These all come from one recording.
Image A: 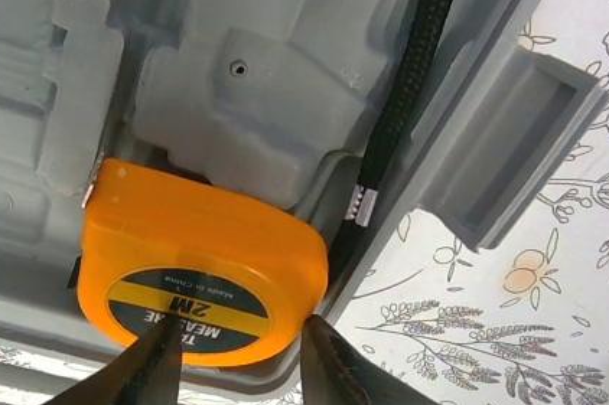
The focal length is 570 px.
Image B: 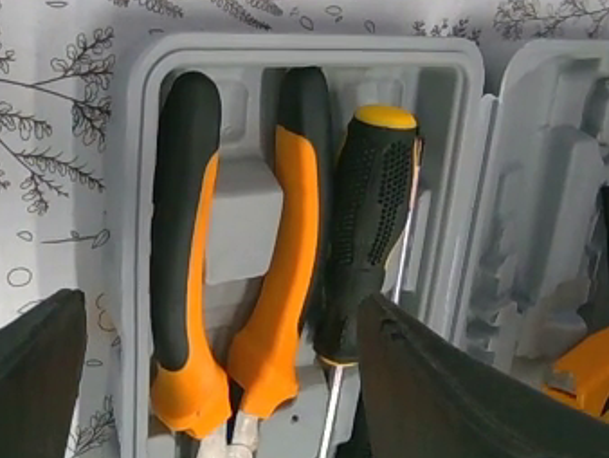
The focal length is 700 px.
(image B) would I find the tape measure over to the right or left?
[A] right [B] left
[A] right

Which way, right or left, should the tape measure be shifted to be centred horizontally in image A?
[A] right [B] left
[A] right

